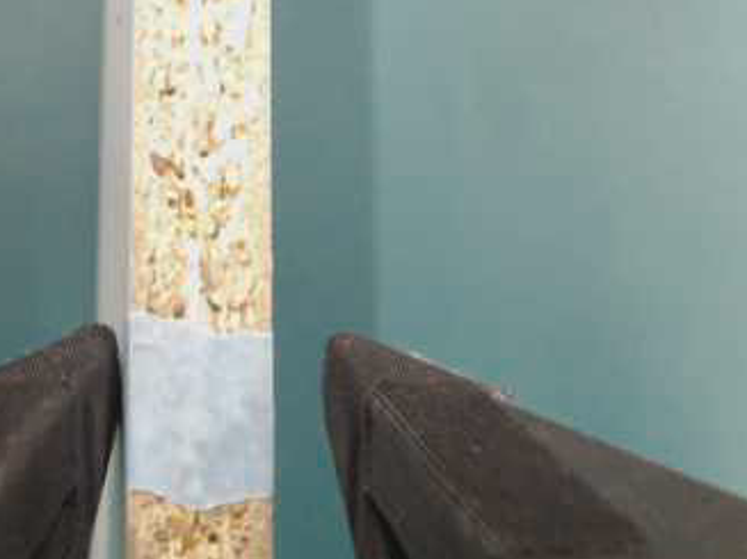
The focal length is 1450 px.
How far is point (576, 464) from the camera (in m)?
0.099
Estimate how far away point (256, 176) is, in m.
0.153
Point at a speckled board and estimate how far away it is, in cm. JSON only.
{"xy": [199, 117], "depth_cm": 16.6}
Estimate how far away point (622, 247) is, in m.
0.203
